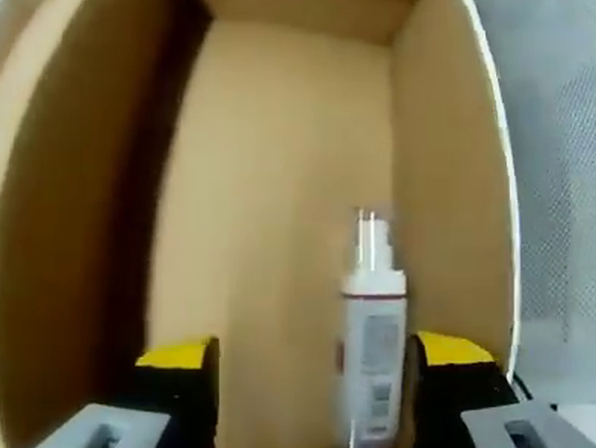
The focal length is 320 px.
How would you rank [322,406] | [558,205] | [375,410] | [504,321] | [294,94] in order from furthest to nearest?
[558,205] → [294,94] → [322,406] → [375,410] → [504,321]

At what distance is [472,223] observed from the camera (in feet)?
0.335

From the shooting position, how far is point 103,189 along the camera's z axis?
0.122 metres

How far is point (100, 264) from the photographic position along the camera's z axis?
0.407 feet

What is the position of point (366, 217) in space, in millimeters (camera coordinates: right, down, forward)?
(32, -3, 147)

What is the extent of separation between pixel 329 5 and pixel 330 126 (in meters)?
0.078

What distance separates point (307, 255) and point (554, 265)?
19.6 cm

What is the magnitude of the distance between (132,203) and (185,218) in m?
0.029

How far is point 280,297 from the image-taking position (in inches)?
6.04

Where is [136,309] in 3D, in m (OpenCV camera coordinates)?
(-0.079, 0.043, 0.140)

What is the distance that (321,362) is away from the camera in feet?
0.496

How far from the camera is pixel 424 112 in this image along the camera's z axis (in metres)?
0.142

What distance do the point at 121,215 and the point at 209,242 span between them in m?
0.046

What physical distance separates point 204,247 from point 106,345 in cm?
7.2

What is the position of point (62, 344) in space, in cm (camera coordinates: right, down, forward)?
(-9.0, 4.8, 9.2)

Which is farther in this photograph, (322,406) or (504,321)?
(322,406)

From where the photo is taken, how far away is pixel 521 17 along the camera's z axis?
214 millimetres

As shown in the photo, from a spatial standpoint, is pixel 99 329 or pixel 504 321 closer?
pixel 504 321

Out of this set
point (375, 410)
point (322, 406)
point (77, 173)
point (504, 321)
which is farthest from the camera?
point (322, 406)

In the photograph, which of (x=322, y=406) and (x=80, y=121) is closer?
(x=80, y=121)

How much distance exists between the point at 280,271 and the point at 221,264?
2.9 centimetres

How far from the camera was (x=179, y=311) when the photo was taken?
0.472 feet

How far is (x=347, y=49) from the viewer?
187mm
